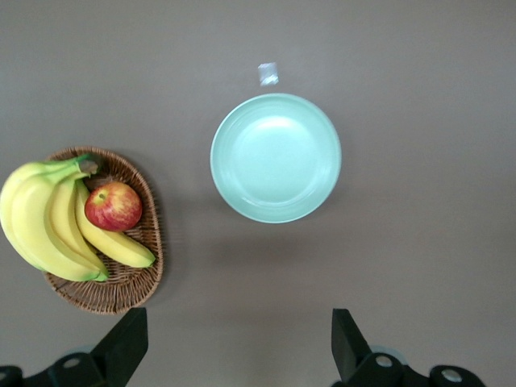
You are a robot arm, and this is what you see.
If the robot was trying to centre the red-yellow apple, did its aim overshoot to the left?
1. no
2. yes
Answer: 1
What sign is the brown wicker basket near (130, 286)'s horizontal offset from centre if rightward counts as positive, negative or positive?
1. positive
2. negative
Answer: 2
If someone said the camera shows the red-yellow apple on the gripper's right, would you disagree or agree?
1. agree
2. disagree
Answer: 2
